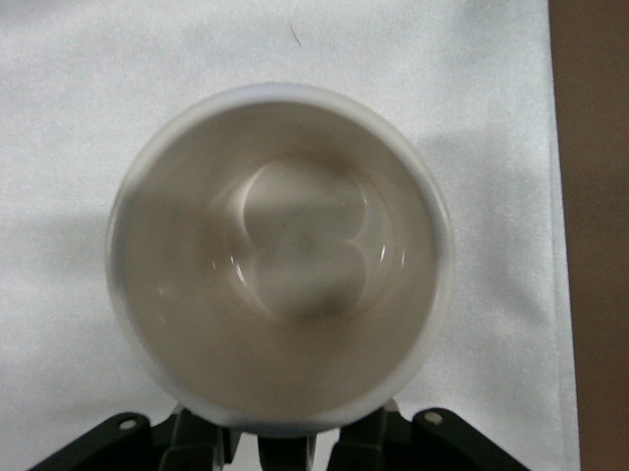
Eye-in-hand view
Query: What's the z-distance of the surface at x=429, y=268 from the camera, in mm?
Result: Looks like 111 mm.
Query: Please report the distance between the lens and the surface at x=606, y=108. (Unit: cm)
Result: About 17.3 cm.
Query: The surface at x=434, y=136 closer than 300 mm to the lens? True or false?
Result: true
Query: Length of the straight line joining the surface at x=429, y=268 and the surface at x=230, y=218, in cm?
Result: ~9.3 cm
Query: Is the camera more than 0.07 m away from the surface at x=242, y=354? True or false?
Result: true
